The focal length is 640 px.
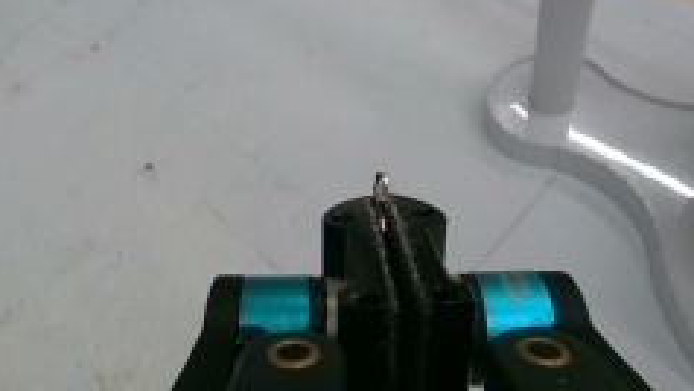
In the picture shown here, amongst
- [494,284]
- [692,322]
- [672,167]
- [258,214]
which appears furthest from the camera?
[258,214]

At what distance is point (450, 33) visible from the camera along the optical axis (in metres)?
0.35

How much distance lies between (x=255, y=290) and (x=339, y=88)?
0.26 metres

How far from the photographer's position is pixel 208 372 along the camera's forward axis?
0.256 ft

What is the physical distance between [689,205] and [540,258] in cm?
5.9

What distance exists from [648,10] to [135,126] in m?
0.28

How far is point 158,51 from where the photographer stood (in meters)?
0.39

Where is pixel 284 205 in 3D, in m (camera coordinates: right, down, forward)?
(-0.031, 0.005, 0.304)

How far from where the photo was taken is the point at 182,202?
1.034 feet

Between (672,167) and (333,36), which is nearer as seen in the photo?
(672,167)

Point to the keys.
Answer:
(380,188)

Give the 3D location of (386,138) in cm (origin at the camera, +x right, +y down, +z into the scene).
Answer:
(1.9, -2.8, 31.7)

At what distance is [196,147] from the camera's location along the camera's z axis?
1.098 ft

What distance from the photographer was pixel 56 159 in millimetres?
348

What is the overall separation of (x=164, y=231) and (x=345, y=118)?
0.11 meters

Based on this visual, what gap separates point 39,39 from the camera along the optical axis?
41.3 cm

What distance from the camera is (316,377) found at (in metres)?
0.07

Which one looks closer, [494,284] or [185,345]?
[494,284]
